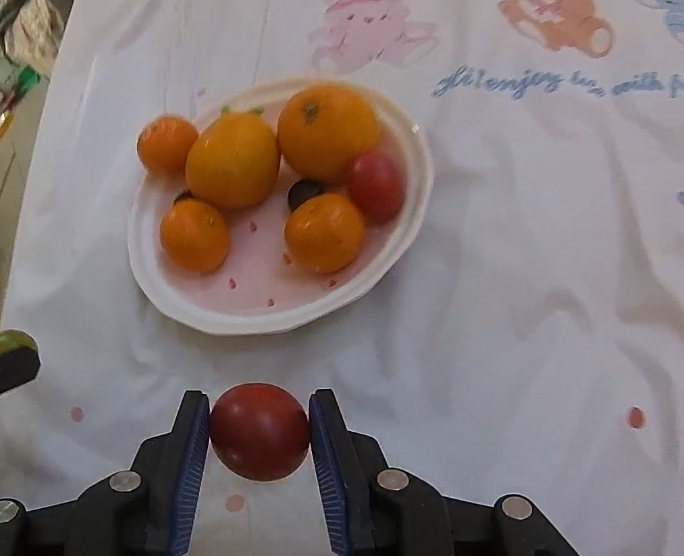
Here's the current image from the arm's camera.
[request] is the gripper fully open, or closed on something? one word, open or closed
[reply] Closed
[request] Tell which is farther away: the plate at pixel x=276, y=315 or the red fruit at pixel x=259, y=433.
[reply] The plate
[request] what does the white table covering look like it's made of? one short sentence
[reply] It looks like a thin, smooth fabric or plastic sheet.
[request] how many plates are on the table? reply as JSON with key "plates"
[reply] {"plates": 1}
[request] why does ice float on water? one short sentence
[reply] Ice is less dense than liquid water, so it floats.
